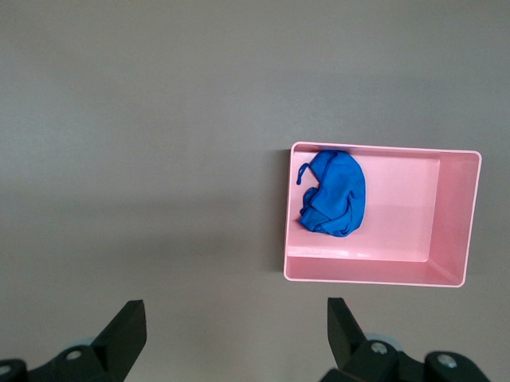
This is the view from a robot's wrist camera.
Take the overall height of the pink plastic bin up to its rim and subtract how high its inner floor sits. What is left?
9.5 centimetres

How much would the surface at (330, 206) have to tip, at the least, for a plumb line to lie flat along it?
65°

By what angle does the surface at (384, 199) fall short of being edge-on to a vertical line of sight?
89°

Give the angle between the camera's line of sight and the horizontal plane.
83°

